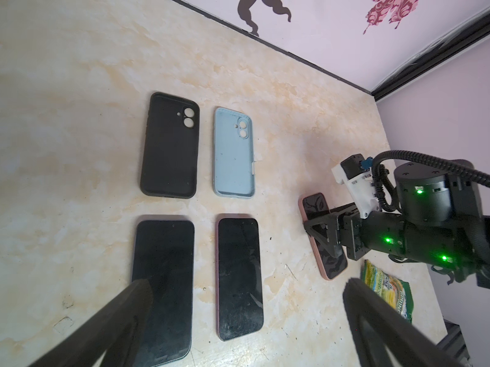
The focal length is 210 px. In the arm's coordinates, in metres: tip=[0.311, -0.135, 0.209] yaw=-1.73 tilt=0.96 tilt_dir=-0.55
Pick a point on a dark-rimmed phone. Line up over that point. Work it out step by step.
Dark-rimmed phone: at (164, 286)
Going straight down, the gripper lands at: (166, 277)
Offset right in the image ≈ -0.001 m
Offset up in the image ≈ -0.009 m
Image right, in the arm's axes = (cos(yaw), sin(yaw)) = (cos(-1.73), sin(-1.73)) = (-0.159, -0.987)
Image up, in the arm's axes = (-sin(yaw), cos(yaw)) = (0.987, -0.159)
Move = offset right × image right + offset up × image up = -0.001 × (-0.159, -0.987) + (-0.009) × (0.987, -0.159) = (-0.009, 0.002) m
Target = tip + move = (0.311, -0.135) + (-0.009, 0.002) = (0.302, -0.133) m
Length of the move = √((-0.009)² + 0.002²) = 0.009 m
Already lined up (within 0.02 m)? 0.009 < 0.02, so yes
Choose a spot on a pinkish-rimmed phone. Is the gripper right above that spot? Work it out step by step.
Pinkish-rimmed phone: at (239, 276)
Going straight down, the gripper lands at: (166, 277)
Offset right in the image ≈ 0.101 m
Offset up in the image ≈ -0.001 m
Image right, in the arm's axes = (cos(yaw), sin(yaw)) = (cos(-1.73), sin(-1.73)) = (-0.159, -0.987)
Image up, in the arm's axes = (-sin(yaw), cos(yaw)) = (0.987, -0.159)
Move = offset right × image right + offset up × image up = 0.101 × (-0.159, -0.987) + (-0.001) × (0.987, -0.159) = (-0.017, -0.100) m
Target = tip + move = (0.311, -0.135) + (-0.017, -0.100) = (0.294, -0.235) m
Length of the move = √((-0.017)² + (-0.100)²) = 0.101 m
Lined up (within 0.02 m)? 0.101 ≥ 0.02, so no
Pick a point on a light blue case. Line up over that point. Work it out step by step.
Light blue case: at (233, 155)
Going straight down, the gripper lands at: (166, 277)
Offset right in the image ≈ 0.089 m
Offset up in the image ≈ 0.178 m
Image right, in the arm's axes = (cos(yaw), sin(yaw)) = (cos(-1.73), sin(-1.73)) = (-0.159, -0.987)
Image up, in the arm's axes = (-sin(yaw), cos(yaw)) = (0.987, -0.159)
Move = offset right × image right + offset up × image up = 0.089 × (-0.159, -0.987) + 0.178 × (0.987, -0.159) = (0.162, -0.116) m
Target = tip + move = (0.311, -0.135) + (0.162, -0.116) = (0.473, -0.251) m
Length of the move = √(0.162² + (-0.116)²) = 0.199 m
Already lined up (within 0.02 m)? 0.199 ≥ 0.02, so no
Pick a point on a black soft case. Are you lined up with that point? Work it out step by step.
Black soft case: at (170, 146)
Going straight down, the gripper lands at: (166, 277)
Offset right in the image ≈ -0.018 m
Offset up in the image ≈ 0.163 m
Image right, in the arm's axes = (cos(yaw), sin(yaw)) = (cos(-1.73), sin(-1.73)) = (-0.159, -0.987)
Image up, in the arm's axes = (-sin(yaw), cos(yaw)) = (0.987, -0.159)
Move = offset right × image right + offset up × image up = -0.018 × (-0.159, -0.987) + 0.163 × (0.987, -0.159) = (0.164, -0.008) m
Target = tip + move = (0.311, -0.135) + (0.164, -0.008) = (0.475, -0.143) m
Length of the move = √(0.164² + (-0.008)²) = 0.164 m
Lined up (within 0.02 m)? 0.164 ≥ 0.02, so no
